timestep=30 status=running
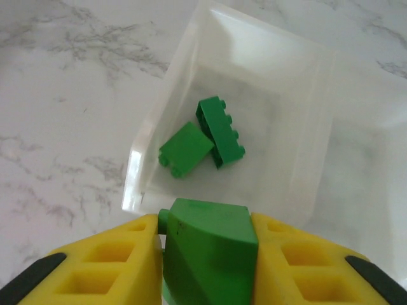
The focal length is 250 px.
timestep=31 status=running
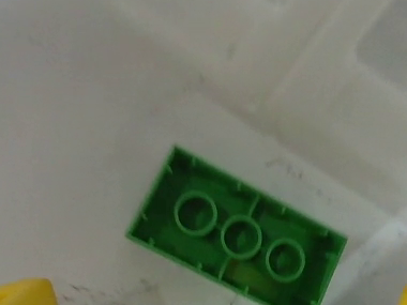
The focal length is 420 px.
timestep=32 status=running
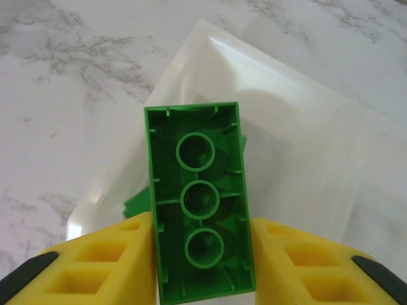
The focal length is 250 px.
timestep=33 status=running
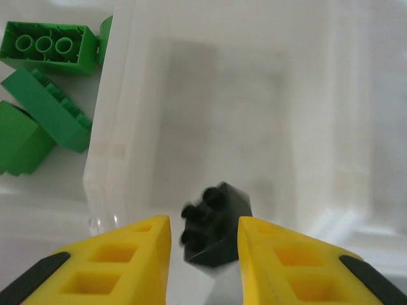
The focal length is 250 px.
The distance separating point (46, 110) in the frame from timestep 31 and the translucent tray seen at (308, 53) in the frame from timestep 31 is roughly four inches.
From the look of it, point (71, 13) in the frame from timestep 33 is seven inches from the camera.
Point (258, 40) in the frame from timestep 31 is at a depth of five inches.
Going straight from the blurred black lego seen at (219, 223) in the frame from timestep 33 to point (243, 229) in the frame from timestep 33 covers one inch.
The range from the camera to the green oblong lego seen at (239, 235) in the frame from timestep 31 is five inches.
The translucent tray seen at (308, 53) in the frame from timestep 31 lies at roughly five inches from the camera.
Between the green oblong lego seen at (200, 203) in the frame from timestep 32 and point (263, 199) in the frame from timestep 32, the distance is five inches.
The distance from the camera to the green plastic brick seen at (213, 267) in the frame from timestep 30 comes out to three inches.
